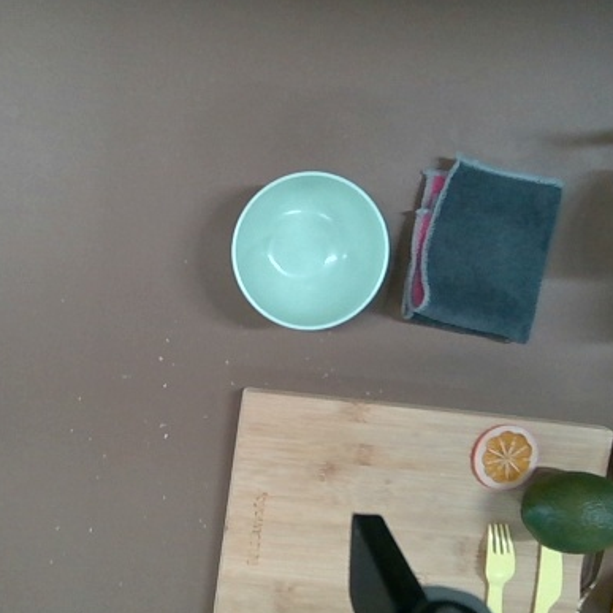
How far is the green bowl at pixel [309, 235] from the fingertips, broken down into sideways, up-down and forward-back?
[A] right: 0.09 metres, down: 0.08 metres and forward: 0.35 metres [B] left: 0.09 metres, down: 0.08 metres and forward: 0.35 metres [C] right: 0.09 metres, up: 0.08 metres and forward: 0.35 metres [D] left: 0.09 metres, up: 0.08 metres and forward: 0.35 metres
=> C
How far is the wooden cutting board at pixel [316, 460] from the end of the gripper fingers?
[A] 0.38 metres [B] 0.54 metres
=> A
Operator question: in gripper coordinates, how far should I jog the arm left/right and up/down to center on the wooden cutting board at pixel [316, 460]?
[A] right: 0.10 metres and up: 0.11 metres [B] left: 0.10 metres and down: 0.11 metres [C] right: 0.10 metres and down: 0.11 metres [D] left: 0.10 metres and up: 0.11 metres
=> C
